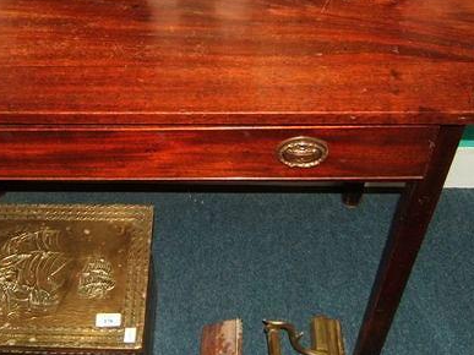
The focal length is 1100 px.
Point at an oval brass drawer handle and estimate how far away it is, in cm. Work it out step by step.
Pixel: (303, 152)
Opposite edges: (278, 153), (327, 151)
Apparent span = sqrt((327 - 278)**2 + (153 - 151)**2) = 49 px
Physical span ~ 6.9 cm
Distance = focal length * physical span / apparent span = 1100 * 6.9 / 49 = 154.9 cm
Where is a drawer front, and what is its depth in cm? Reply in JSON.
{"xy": [120, 154], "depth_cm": 159.3}
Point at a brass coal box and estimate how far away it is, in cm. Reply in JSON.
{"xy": [32, 307], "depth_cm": 180.9}
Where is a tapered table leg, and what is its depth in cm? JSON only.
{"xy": [403, 249], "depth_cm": 169.6}
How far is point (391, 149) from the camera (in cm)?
154.5
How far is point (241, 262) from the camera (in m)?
2.20
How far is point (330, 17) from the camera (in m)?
1.62
